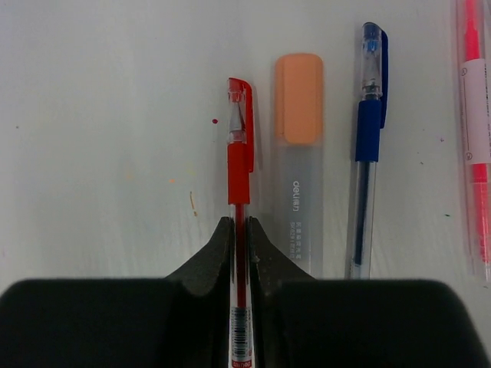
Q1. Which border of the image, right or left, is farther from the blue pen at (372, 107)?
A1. left

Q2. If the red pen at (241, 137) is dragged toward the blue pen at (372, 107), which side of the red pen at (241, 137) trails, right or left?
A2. left

